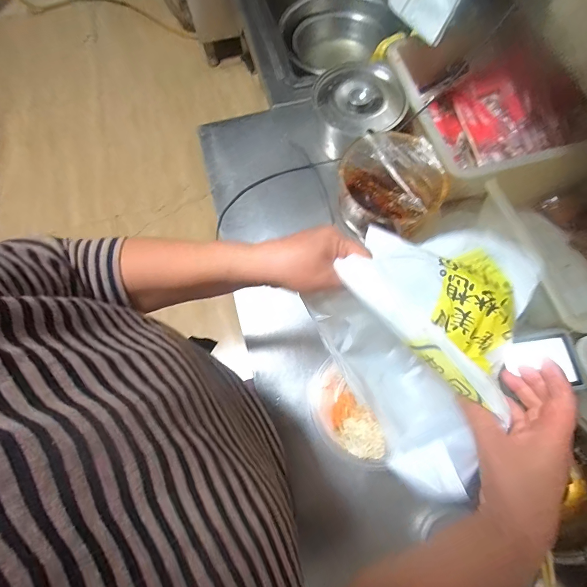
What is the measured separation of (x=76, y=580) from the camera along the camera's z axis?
157mm

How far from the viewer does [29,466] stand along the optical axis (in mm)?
161

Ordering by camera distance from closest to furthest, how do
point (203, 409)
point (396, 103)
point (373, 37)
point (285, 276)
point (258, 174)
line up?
point (203, 409), point (285, 276), point (396, 103), point (258, 174), point (373, 37)

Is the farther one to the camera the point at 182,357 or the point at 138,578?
the point at 182,357

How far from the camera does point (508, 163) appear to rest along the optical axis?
51.8 centimetres

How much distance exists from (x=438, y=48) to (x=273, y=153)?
41.5 cm

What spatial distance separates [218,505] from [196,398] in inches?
3.01

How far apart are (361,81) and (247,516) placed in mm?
691

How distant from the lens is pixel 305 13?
1.057 metres

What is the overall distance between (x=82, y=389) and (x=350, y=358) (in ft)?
0.962

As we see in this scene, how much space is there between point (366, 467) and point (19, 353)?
0.401 m

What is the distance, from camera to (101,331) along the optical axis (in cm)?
25.7

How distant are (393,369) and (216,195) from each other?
47.5cm

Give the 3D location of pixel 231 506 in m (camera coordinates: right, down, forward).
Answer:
(-0.043, 0.149, 0.238)

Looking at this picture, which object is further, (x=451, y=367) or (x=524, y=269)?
(x=524, y=269)

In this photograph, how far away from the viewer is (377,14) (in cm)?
105.1

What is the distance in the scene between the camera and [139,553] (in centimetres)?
18.3

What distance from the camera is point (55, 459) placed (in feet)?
0.555

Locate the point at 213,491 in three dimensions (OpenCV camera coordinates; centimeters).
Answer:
(-5.4, 13.5, 23.4)

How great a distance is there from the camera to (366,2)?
103.6 cm

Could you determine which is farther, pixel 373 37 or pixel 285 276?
pixel 373 37

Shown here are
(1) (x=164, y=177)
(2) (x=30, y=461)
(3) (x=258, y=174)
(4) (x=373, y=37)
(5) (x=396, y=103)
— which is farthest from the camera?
(1) (x=164, y=177)

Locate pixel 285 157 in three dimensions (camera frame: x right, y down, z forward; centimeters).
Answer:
(-1.6, -27.8, 68.7)
